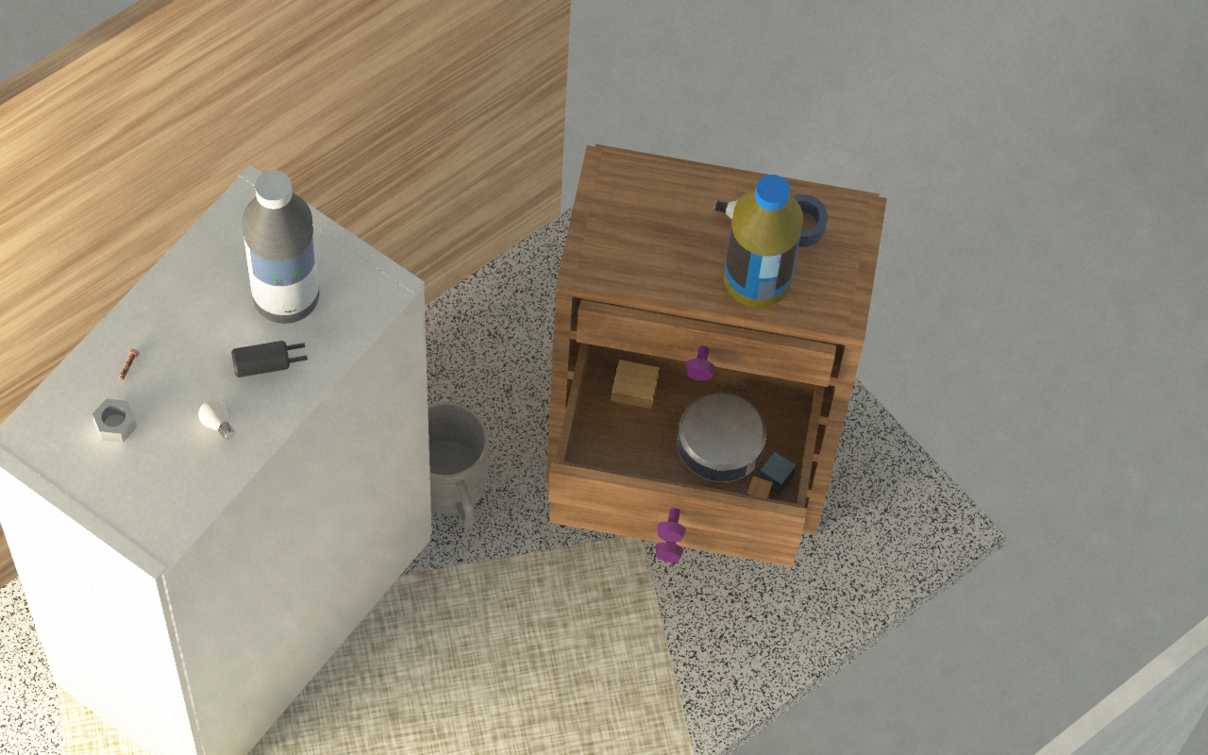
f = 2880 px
**Question:** depth from camera for the nut at 109,411
Use feet. Roughly is fine.
**Answer:** Approx. 8 ft

**Question:** How far does the camera sit from the plug at 264,358? Use feet. Roughly is fine.
**Answer:** Approx. 8 ft

**Question:** What's the depth to point 1090,100? Use feet. Roughly is fine.
**Answer:** Approx. 14 ft

**Question:** Camera-wise, point 311,411 or point 473,516, which is closer?
**Answer:** Point 311,411

**Question:** Straight-line distance, point 1090,100 to point 311,411? Use feet. Roughly is fine.
**Answer:** Approx. 7 ft

